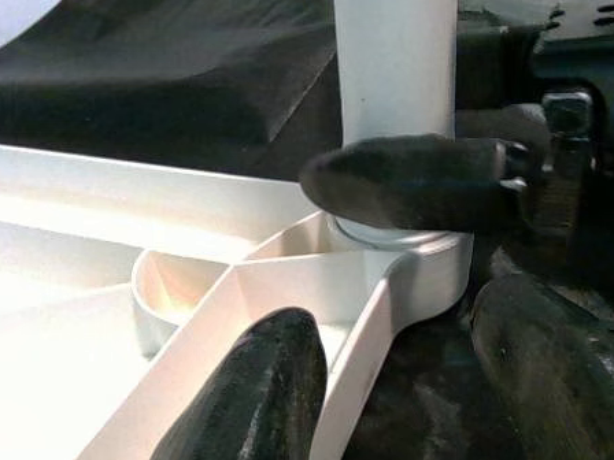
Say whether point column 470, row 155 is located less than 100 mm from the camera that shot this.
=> no
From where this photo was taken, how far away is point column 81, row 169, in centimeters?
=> 25.1
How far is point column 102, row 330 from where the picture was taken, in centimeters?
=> 19.9
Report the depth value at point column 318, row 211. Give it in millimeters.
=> 203
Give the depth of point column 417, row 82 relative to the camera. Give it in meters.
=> 0.167
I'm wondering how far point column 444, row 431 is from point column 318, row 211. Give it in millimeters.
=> 87
